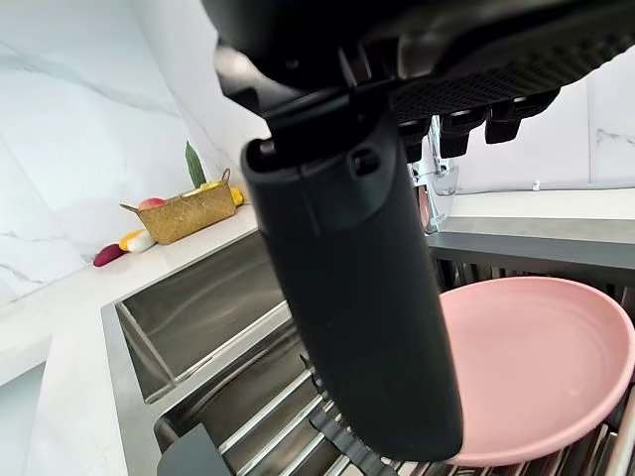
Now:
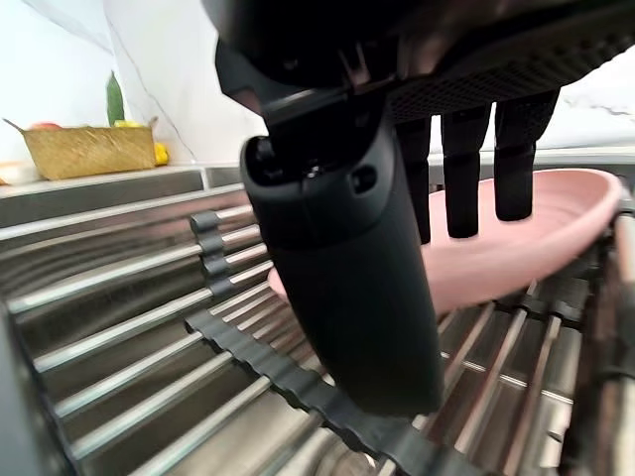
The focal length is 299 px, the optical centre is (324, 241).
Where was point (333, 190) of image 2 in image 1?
on the gripper
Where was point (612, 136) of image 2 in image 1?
out of view
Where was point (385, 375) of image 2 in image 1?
on the gripper
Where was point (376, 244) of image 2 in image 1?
on the gripper
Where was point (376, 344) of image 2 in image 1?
on the gripper
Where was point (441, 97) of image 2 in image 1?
on the gripper
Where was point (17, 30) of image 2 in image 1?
[102, 114]
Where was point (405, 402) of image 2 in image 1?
on the gripper
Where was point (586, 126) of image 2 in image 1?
out of view
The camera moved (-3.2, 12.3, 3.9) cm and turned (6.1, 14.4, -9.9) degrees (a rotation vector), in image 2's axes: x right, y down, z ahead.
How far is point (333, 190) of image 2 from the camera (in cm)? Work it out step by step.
Match in image 1: it moves with the camera, so can't triangulate
Depth: about 4.8 cm
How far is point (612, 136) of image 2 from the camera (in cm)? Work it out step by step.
Match in image 1: out of view, so can't triangulate
Depth: about 30.3 cm
